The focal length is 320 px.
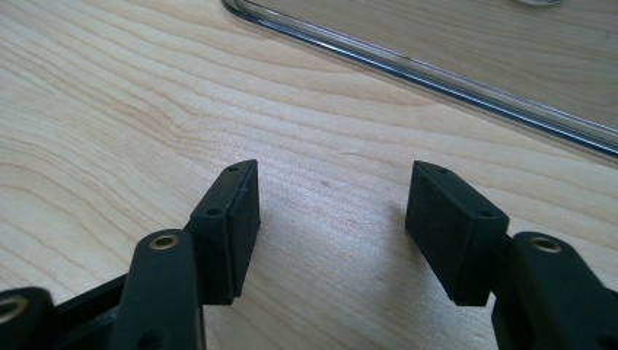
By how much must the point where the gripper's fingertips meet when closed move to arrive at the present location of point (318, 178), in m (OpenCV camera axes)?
(-0.005, -0.005, 0.003)

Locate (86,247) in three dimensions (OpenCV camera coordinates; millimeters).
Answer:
(-72, 24, 103)

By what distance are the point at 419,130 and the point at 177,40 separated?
122 mm

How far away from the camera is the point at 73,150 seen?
0.121m

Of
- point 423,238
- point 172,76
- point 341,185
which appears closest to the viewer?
point 423,238

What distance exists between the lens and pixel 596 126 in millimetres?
128

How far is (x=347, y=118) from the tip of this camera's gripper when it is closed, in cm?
3.5

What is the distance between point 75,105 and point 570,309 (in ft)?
0.557

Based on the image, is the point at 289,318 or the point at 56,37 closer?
the point at 289,318

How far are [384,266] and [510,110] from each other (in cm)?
8.8

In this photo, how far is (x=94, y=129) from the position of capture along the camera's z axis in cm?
12.7

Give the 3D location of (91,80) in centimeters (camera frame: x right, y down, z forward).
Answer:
(-9.7, -4.2, 14.0)

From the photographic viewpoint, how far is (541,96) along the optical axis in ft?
0.444

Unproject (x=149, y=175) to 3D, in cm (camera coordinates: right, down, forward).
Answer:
(-5.8, 0.0, 11.6)

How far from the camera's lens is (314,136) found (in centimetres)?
12.5

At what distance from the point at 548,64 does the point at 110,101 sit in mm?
197

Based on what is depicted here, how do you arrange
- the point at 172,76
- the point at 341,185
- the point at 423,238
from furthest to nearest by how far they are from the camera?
the point at 172,76
the point at 341,185
the point at 423,238

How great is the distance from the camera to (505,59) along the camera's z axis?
147mm

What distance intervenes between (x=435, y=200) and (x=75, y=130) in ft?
0.447

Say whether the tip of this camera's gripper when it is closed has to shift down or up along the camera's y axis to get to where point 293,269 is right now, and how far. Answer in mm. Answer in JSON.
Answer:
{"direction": "down", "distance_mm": 23}

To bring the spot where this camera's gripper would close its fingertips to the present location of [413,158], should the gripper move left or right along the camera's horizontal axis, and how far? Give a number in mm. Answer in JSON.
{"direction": "right", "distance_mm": 31}

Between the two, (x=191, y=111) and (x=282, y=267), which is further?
(x=191, y=111)

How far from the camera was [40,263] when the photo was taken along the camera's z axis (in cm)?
10.0

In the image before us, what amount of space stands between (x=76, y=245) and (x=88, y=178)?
2.6 centimetres

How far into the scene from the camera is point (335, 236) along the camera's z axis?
105 mm

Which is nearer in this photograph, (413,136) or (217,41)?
(413,136)

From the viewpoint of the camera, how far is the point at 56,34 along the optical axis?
0.156m
